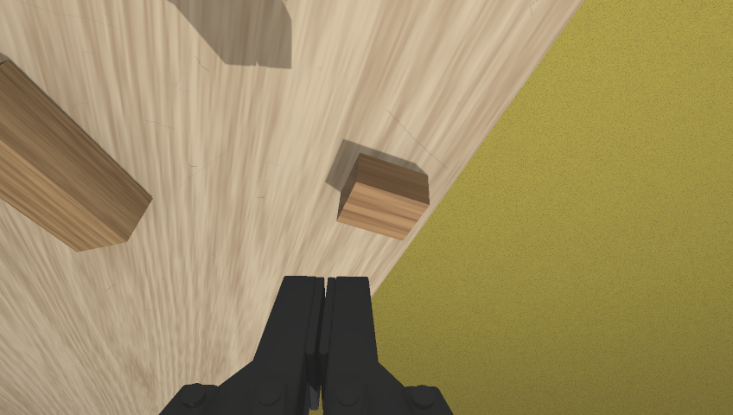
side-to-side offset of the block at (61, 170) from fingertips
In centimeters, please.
12.4 cm left
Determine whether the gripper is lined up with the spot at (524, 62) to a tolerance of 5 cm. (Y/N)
N
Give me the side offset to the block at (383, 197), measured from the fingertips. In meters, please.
0.020 m right
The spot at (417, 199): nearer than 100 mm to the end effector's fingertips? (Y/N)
Y
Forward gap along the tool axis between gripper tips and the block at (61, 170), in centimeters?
7.4 cm
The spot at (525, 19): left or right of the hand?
right
